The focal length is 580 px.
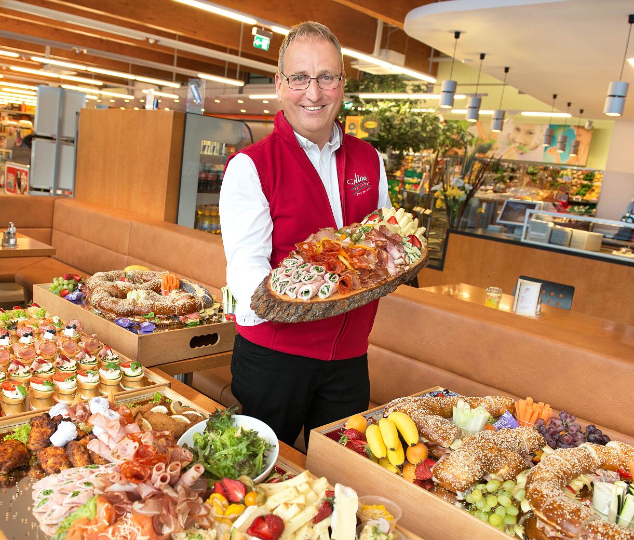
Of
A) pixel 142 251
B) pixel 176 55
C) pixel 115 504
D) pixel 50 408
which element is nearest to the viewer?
pixel 115 504

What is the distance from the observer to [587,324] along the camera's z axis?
3.30m

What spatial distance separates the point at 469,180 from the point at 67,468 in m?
7.15

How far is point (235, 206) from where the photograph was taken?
168cm

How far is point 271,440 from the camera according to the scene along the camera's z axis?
4.84ft

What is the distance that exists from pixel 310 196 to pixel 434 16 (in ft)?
18.7

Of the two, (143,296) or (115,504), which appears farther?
(143,296)

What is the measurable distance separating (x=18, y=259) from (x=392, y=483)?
5.13 meters

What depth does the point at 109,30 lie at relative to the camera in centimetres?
970

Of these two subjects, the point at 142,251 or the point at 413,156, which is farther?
the point at 413,156

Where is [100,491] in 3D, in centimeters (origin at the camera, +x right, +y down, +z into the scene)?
(-45, 46, 121)

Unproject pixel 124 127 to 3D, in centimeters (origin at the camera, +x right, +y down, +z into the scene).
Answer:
(-183, -135, 553)

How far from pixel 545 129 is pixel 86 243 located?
36.7 ft

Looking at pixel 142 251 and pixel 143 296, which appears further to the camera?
pixel 142 251

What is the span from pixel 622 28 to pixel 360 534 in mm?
6212

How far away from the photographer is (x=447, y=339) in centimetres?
270

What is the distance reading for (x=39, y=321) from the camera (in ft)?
8.77

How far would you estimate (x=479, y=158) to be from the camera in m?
11.0

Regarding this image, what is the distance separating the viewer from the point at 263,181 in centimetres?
170

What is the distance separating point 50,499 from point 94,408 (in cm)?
38

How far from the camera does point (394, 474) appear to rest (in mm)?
1406

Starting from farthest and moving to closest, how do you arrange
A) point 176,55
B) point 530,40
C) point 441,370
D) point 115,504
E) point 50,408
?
point 176,55
point 530,40
point 441,370
point 50,408
point 115,504

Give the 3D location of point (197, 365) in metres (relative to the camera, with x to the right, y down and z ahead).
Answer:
(-0.58, 0.46, 2.82)
